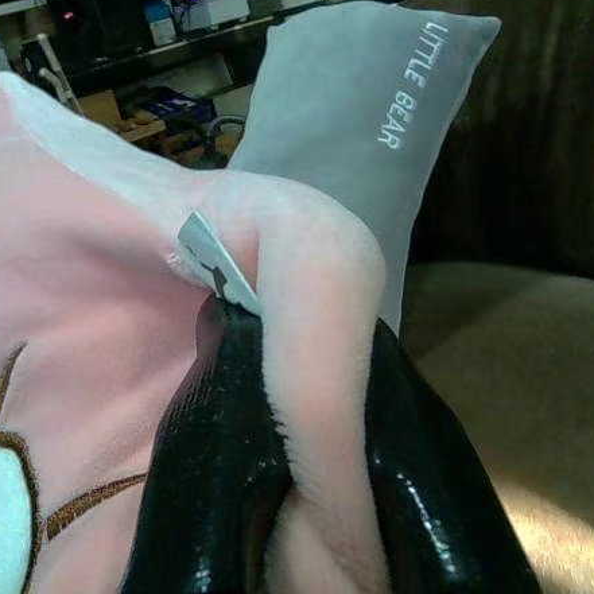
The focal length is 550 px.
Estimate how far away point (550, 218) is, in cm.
60.5
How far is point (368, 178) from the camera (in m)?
0.506
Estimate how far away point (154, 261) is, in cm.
11.5
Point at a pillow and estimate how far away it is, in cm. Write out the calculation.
Location: (363, 82)
Edge pixels: (250, 109), (431, 170)
Size in the image = √((431 - 250)² + (170 - 109)²) = 191 px
True size ≈ 20.0 cm
Distance = focal length · true size / size in the image = 550 · 20.0 / 191 = 57.6 cm
